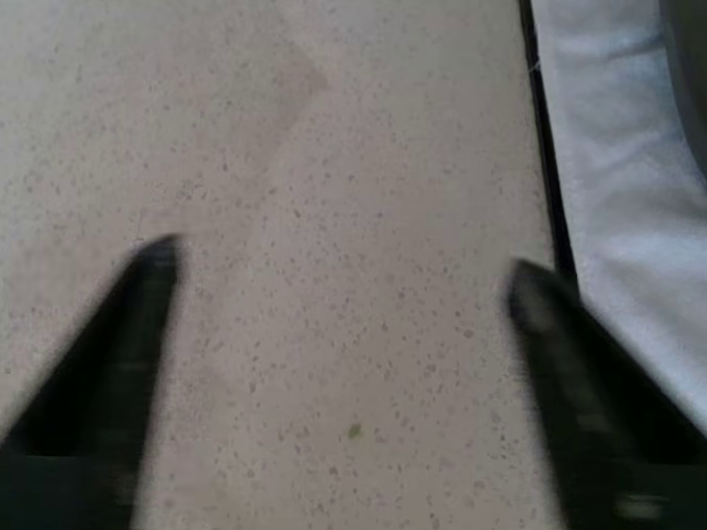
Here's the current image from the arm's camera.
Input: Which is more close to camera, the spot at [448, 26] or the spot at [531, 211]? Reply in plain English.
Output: Out of the spot at [448, 26] and the spot at [531, 211], closest to the camera is the spot at [531, 211].
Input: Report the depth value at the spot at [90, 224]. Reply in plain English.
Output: The range from the camera to the spot at [90, 224] is 30.6 cm.
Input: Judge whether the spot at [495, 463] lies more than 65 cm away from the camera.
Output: no
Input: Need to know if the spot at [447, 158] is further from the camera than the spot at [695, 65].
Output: yes
